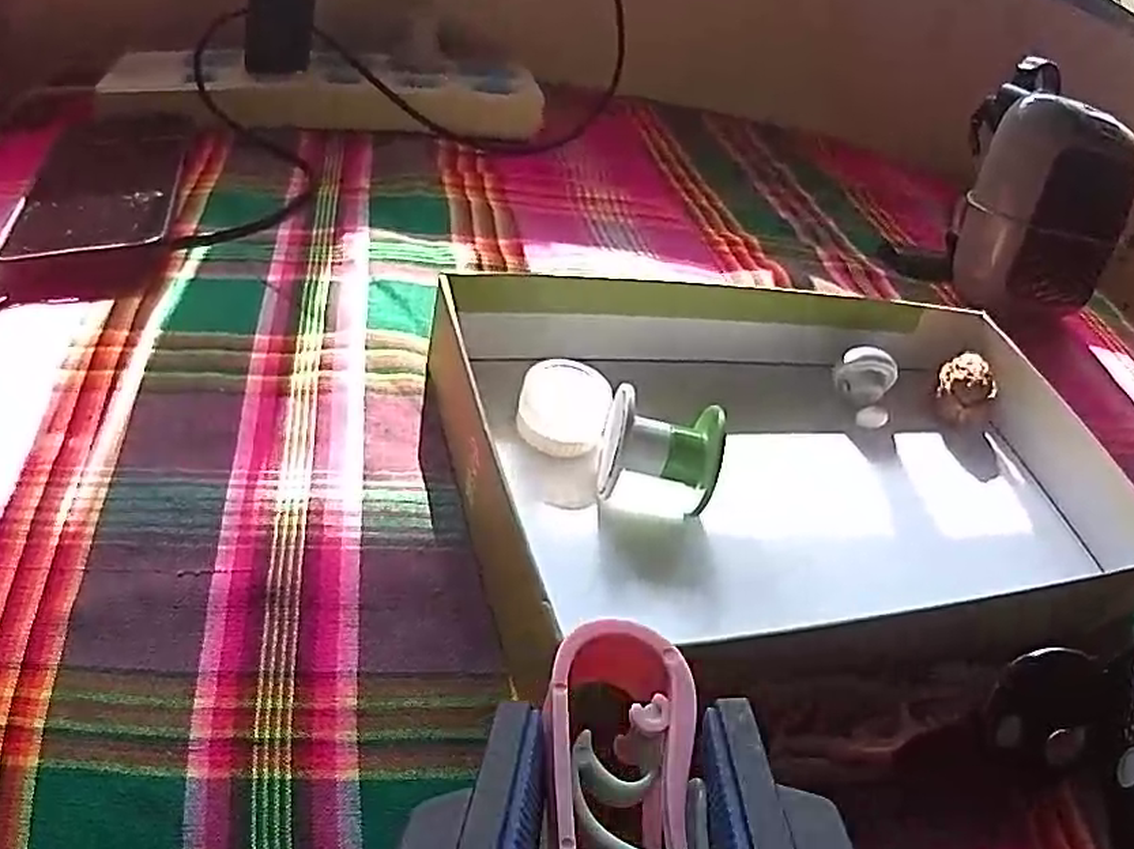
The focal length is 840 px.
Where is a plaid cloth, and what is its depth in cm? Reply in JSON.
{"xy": [176, 649], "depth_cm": 18.0}
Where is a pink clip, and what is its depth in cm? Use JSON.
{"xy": [621, 656], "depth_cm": 12.3}
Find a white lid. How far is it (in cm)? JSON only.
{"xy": [561, 397], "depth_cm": 25.1}
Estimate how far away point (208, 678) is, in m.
0.178
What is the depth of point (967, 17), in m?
0.537
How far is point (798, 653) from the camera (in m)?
0.193
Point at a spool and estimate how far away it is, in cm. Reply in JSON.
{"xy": [652, 446], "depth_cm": 23.6}
